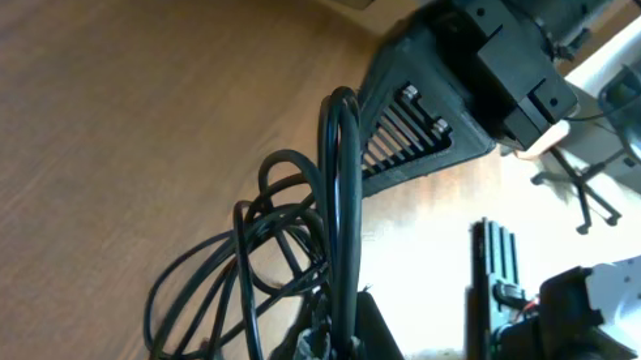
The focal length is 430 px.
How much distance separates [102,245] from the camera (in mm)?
400

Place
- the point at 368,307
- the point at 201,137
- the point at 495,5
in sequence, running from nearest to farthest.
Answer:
1. the point at 368,307
2. the point at 495,5
3. the point at 201,137

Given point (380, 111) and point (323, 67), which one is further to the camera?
point (323, 67)

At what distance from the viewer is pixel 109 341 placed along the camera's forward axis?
1.183ft

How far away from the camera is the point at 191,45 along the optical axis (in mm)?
595

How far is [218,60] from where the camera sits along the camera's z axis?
1.967 feet

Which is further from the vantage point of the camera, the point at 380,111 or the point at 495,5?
the point at 380,111

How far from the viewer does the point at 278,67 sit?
644 mm

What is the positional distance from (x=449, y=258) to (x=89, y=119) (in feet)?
1.523

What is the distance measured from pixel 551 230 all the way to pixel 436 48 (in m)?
2.278

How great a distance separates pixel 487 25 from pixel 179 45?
20.53 inches

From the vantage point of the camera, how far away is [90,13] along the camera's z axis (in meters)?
0.555

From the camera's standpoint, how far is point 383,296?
48.9cm

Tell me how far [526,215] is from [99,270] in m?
2.122

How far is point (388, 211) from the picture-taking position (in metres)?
0.568

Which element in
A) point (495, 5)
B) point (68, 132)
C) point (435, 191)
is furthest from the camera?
point (435, 191)

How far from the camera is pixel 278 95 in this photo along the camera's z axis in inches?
23.91

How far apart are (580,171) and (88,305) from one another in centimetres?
268.5

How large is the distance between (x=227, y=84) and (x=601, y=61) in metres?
2.325

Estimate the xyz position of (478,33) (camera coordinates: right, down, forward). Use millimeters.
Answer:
(58, -54, 150)

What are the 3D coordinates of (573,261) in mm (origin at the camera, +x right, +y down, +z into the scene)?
(1266, 410, 2032)

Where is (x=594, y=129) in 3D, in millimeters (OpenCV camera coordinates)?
(1602, -292, 2338)

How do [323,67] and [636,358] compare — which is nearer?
[636,358]
